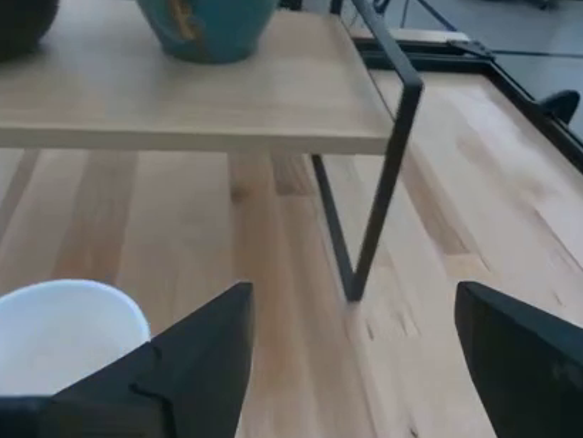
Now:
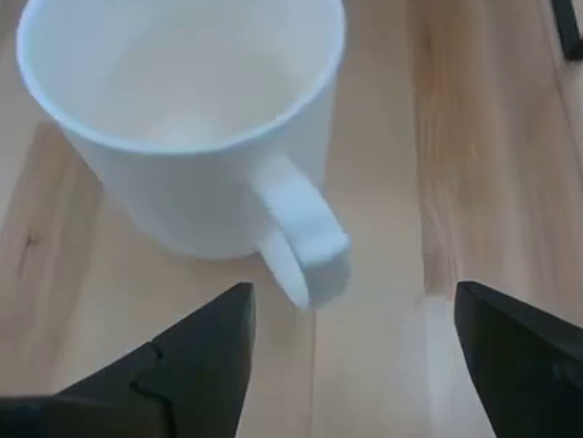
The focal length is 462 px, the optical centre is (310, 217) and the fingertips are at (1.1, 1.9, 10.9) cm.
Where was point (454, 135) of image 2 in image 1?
[271, 371]
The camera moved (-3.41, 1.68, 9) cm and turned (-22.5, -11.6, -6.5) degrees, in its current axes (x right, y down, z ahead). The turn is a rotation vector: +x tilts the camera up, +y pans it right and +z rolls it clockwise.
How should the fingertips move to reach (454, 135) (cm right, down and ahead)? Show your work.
Same point in image 1: (271, 371)
Lens distortion: small
Without the rotation = (271, 371) rotated by (22.5, 11.6, 6.5) degrees = (359, 184)
Shift in x = 359 − 454 = -95 px
Pixels from centre = 359 − 310 = 49 px
Depth = (focal length × move right − pixels from centre × move ahead) / shift = (462 × (-3.41) − 49 × 9) / (-95) = (-1575.42 − 441) / (-95) = -2016.42 / (-95) = 21.2 cm
Right of the camera = (x − centre x) × depth / focal length = (454 − 310) × 21.2 / 462 = 6.6 cm
Down from the camera = (y − centre y) × depth / focal length = (135 − 217) × 21.2 / 462 = -3.8 cm
Offset = (right, down, depth) − fingertips = (6.6, -3.8, 21.2) − (1.1, 1.9, 10.9) = (5.5, -5.7, 10.3) cm
If I closed now, would that point be between the fingertips? no
